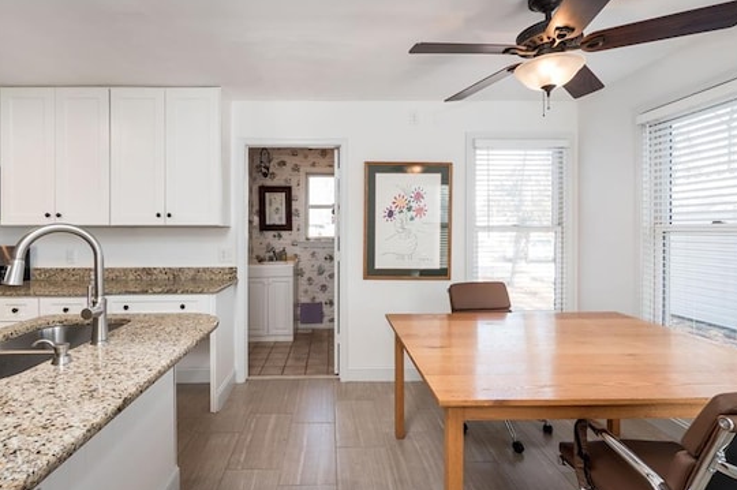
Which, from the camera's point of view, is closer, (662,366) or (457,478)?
(457,478)

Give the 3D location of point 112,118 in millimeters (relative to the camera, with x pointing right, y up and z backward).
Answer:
(-1980, 981, -2711)

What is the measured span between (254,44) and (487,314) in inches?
86.0

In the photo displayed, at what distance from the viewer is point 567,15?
1381 millimetres

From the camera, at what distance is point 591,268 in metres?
3.30

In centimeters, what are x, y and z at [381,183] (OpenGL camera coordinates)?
(10, 54, -325)

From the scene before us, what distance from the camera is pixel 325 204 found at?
195 inches

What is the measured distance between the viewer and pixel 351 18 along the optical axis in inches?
73.4

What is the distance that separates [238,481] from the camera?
6.44ft

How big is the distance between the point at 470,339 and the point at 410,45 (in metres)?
1.68

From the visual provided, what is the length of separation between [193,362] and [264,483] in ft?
5.33

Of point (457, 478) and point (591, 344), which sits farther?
point (591, 344)

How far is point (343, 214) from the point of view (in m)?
3.26

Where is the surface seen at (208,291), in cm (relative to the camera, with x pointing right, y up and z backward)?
(-115, -33, -260)

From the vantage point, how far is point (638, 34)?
152cm

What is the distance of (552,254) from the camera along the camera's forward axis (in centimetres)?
348

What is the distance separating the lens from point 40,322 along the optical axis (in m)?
1.56

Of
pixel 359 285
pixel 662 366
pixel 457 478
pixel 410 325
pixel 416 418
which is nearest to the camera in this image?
pixel 457 478

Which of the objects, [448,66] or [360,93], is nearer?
[448,66]

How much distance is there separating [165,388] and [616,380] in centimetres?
184

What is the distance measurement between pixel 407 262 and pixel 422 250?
0.56 ft

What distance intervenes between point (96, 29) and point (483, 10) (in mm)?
2050

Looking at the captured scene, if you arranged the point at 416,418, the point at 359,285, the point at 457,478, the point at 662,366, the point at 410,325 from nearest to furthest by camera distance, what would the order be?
the point at 457,478 → the point at 662,366 → the point at 410,325 → the point at 416,418 → the point at 359,285
